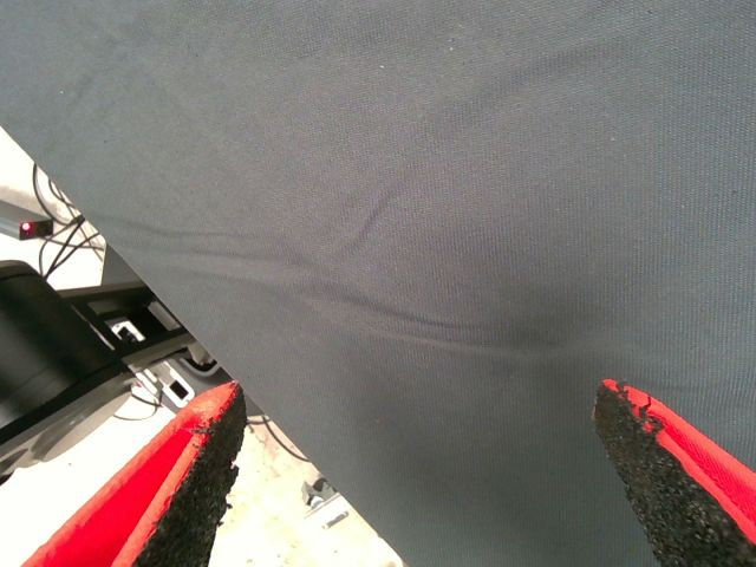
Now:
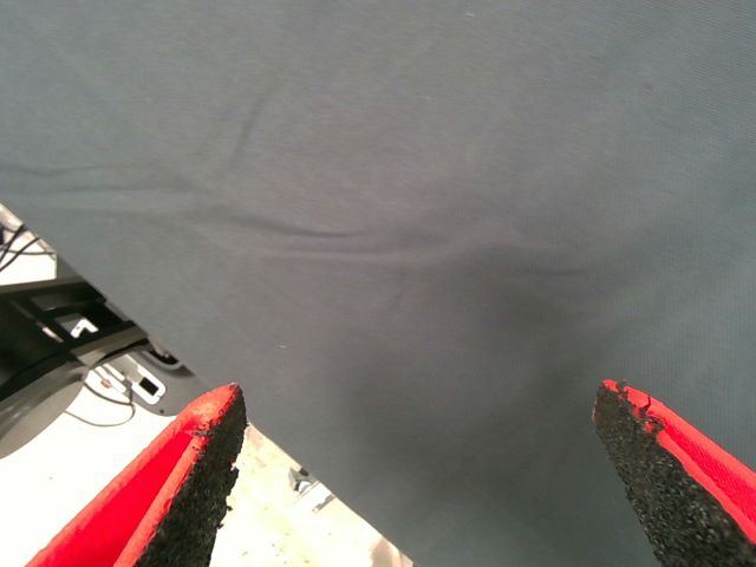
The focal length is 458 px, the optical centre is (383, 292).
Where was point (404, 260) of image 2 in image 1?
[513, 356]
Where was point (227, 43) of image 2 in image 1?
[366, 137]
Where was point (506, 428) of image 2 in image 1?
[593, 526]
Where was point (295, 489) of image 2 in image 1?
[307, 503]
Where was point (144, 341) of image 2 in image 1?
[184, 350]
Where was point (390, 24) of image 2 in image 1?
[531, 138]
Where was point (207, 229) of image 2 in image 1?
[319, 304]
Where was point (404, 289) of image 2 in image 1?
[509, 384]
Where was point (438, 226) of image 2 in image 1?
[552, 329]
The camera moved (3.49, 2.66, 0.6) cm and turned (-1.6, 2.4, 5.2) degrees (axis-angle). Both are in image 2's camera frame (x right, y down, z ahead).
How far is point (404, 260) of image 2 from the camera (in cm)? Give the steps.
Same point in image 1: (513, 356)
Lens distortion: small
Without the rotation = (513, 356) rotated by (1.6, -2.4, -5.2) degrees = (497, 331)
Disparity in x = 497 − 404 = 93 px
Pixels from centre = 497 − 383 = 114 px
Depth = (focal length × move right − pixels from centre × move ahead) ÷ disparity = (458 × 3.49 − 114 × 0.6) ÷ 93 = (1598.42 − 68.4) ÷ 93 = 1530.02 ÷ 93 = 16.5 cm
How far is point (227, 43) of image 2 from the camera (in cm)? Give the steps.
Same point in image 1: (366, 137)
Lens distortion: small
Without the rotation = (366, 137) rotated by (1.6, -2.4, -5.2) degrees = (332, 125)
Disparity in x = 332 − 227 = 105 px
Pixels from centre = 332 − 383 = -51 px
Depth = (focal length × move right − pixels from centre × move ahead) ÷ disparity = (458 × 3.49 − (-51) × 0.6) ÷ 105 = (1598.42 − (-30.6)) ÷ 105 = 1629.02 ÷ 105 = 15.5 cm
